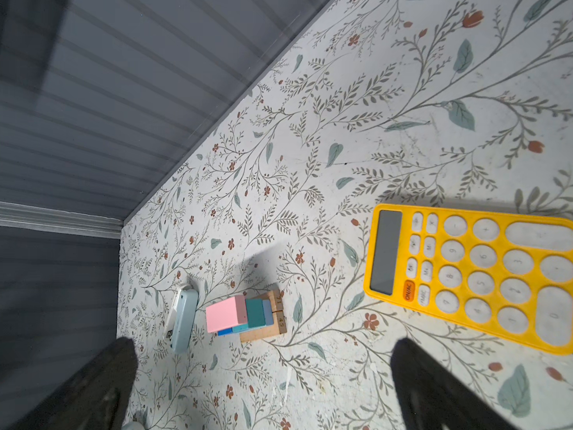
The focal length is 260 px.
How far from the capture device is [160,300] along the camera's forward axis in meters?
0.560

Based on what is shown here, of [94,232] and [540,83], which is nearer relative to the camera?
[540,83]

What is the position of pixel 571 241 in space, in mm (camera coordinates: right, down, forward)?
(189, 16, 194)

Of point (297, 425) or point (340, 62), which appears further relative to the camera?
point (340, 62)

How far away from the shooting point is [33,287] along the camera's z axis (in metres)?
0.634

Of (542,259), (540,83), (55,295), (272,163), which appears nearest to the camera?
(542,259)

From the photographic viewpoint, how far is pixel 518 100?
0.230 meters

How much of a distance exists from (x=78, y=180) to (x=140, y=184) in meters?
0.143

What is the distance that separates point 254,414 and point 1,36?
1.961ft

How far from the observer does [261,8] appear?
1.273 feet

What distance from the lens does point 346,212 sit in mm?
312

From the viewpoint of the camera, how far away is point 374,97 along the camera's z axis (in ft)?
1.021

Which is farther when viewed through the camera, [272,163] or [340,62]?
[272,163]

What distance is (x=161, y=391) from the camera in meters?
0.501

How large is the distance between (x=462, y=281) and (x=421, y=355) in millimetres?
171

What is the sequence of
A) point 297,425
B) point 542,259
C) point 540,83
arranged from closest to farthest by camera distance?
point 542,259 → point 540,83 → point 297,425

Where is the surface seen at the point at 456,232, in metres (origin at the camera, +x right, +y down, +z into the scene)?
(0.139, 0.012, 0.231)

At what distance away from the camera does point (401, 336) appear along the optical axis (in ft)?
0.851

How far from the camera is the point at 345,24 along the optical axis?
353 millimetres

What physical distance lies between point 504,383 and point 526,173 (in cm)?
14.9

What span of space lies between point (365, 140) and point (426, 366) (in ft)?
0.867

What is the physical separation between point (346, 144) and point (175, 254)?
415 millimetres

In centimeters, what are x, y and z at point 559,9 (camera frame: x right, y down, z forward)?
(21.5, -15.3, 22.1)
